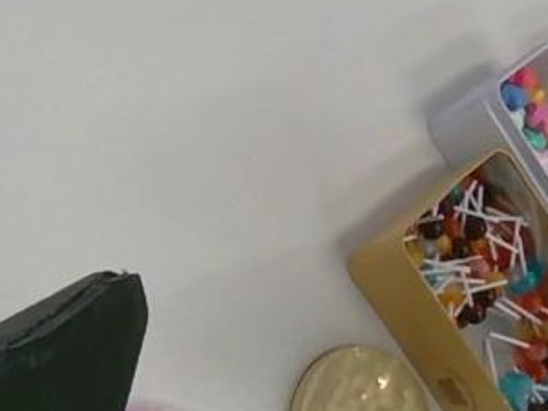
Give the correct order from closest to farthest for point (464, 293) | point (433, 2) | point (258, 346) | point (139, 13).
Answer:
point (258, 346)
point (139, 13)
point (464, 293)
point (433, 2)

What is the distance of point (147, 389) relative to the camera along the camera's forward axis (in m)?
0.368

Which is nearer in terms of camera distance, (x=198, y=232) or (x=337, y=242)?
(x=198, y=232)

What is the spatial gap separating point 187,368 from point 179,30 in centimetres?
18.1

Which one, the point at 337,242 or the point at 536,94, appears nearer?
the point at 337,242

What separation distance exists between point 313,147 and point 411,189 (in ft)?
0.235

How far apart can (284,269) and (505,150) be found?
153 mm

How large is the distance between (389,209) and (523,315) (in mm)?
111

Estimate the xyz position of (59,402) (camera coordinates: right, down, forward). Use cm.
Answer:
(-3.0, 2.8, 11.8)

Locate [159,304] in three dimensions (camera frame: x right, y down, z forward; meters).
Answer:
(-0.052, 0.046, 0.384)

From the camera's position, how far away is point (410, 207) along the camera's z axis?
46.8cm

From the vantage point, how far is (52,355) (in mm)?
114

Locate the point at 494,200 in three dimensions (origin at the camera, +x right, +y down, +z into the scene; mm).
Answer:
(140, -4, 491)

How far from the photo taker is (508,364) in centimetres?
47.6

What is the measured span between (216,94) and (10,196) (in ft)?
0.405

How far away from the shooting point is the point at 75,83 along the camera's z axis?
40.0 centimetres

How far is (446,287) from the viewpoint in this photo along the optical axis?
0.451 m

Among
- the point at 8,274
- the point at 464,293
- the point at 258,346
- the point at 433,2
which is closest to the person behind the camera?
the point at 8,274

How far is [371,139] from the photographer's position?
481 millimetres

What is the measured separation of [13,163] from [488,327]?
11.25 inches

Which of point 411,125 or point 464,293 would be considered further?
point 411,125

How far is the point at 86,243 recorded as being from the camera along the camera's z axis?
377 mm

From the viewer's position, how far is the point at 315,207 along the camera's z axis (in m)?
0.444
